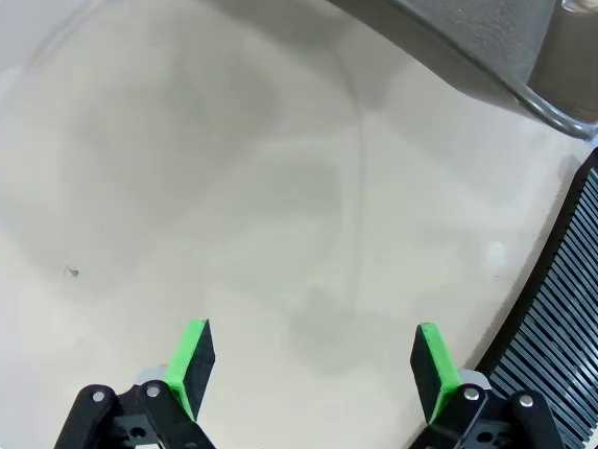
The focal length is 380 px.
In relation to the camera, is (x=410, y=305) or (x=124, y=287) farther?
(x=410, y=305)

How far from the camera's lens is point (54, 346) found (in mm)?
232

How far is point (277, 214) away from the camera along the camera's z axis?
0.883 feet

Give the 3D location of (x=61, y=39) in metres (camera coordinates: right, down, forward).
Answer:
(-0.223, -0.173, 0.268)

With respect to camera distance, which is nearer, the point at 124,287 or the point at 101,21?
the point at 124,287

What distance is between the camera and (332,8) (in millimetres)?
305

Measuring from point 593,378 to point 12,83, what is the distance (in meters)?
0.623

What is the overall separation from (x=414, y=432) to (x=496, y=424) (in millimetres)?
211

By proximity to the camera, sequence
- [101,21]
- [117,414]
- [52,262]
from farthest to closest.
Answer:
[101,21]
[52,262]
[117,414]

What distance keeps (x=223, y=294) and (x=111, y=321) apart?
0.087 metres

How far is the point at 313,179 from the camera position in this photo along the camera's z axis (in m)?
0.277

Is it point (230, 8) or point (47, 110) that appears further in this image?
point (230, 8)

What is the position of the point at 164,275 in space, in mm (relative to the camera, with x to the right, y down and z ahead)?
(-96, 36, 252)

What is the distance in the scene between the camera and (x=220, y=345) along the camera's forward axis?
0.820 ft

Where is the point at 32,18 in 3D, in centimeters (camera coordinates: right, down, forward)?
(-27.2, -20.9, 26.7)

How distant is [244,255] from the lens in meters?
0.262

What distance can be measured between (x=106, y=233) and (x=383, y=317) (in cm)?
21.4

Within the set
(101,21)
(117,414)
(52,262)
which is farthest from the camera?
(101,21)

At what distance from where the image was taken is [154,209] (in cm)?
25.8

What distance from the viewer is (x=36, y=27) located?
266mm

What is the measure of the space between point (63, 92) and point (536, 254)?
443 mm

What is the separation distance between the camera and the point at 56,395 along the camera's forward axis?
22.5 centimetres

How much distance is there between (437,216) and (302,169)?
0.375 ft
